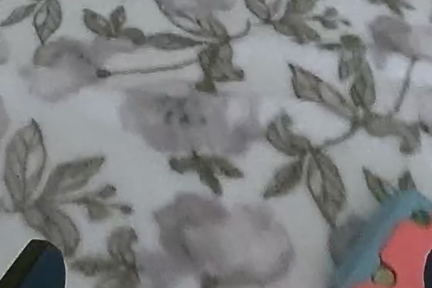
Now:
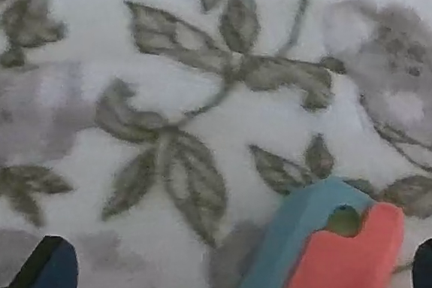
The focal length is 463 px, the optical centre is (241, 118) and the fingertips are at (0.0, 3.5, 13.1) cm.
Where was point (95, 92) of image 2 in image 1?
[267, 118]
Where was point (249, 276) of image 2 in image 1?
[353, 249]
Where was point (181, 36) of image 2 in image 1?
[323, 92]
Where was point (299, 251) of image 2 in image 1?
[390, 231]
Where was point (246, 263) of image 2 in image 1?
[351, 242]
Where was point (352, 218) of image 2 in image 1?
[426, 217]
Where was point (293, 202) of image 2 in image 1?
[387, 206]
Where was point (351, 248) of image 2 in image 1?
[424, 235]
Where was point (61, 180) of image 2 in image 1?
[236, 169]
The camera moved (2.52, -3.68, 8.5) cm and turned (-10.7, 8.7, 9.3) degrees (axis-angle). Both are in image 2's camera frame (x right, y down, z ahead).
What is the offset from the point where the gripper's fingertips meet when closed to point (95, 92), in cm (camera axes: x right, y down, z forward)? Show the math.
In image 1: (267, 118)
Lens distortion: small
With the camera's turn undone = (267, 118) rotated by (10.7, -8.7, -9.3) degrees = (189, 32)
Parallax in x = 189 − 95 = 94 px
Pixels from centre = 189 − 241 = -52 px
Depth = (focal length × move right − pixels from centre × move ahead) ÷ parallax = (463 × 2.52 − (-52) × 8.5) ÷ 94 = (1166.76 − (-442)) ÷ 94 = 1608.76 ÷ 94 = 17.1 cm
Right of the camera ≈ -5.6 cm
Down from the camera ≈ -1.0 cm
From the fingertips = (right, down, depth) − fingertips = (-5.6, -1.0, 17.1) − (0.0, 3.5, 13.1) = (-5.6, -4.5, 4.0) cm
Between the fingers? no
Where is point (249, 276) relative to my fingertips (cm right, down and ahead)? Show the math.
In image 1: (353, 249)
Lens distortion: small
With the camera's turn undone = (353, 249) rotated by (10.7, -8.7, -9.3) degrees = (290, 144)
Parallax in y = 144 − 276 = -132 px
Pixels from centre = 144 − 118 = 26 px
Depth = (focal length × move down − pixels from centre × move ahead) ÷ parallax = (463 × (-3.68) − 26 × 8.5) ÷ (-132) = (-1703.84 − 221) ÷ (-132) = -1924.84 ÷ (-132) = 14.6 cm
Right of the camera ≈ 0.3 cm
Down from the camera ≈ 5.2 cm
From the fingertips = (right, down, depth) − fingertips = (0.3, 5.2, 14.6) − (0.0, 3.5, 13.1) = (0.3, 1.7, 1.5) cm
Between the fingers? no
